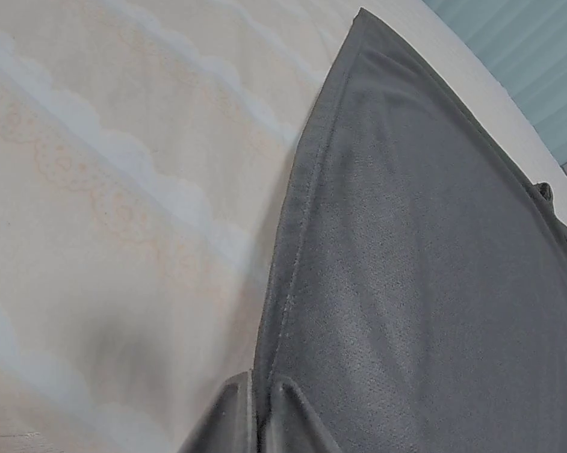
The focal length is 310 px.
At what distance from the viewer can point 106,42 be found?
126mm

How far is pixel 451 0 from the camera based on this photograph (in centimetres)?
113.1

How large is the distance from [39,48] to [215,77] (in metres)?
0.09

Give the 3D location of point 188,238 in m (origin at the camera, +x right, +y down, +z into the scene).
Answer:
(-0.035, 0.005, 0.112)

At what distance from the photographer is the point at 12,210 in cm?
8.1

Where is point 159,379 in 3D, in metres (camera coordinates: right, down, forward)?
(-0.039, 0.049, 0.089)

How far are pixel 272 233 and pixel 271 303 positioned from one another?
0.03m

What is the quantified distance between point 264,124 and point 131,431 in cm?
14.7

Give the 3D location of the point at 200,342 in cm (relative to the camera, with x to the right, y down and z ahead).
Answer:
(-2.8, 3.9, 10.0)

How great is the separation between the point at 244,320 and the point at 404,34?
0.52 metres

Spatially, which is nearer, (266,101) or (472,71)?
(266,101)

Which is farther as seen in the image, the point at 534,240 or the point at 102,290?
the point at 534,240

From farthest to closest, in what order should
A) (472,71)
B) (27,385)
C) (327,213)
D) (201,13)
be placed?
(472,71)
(201,13)
(327,213)
(27,385)

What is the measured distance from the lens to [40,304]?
79 millimetres

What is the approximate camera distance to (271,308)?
11.3cm

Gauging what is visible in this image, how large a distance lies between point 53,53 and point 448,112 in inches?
14.30

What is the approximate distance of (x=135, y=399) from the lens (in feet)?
0.27

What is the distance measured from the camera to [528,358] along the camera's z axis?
0.21m

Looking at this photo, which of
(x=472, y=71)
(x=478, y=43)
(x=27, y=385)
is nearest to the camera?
(x=27, y=385)

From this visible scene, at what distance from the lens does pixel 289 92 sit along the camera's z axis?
0.605ft

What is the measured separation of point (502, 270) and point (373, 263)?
0.560 ft

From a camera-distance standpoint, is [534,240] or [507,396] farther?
[534,240]

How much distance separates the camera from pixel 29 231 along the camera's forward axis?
0.08 metres
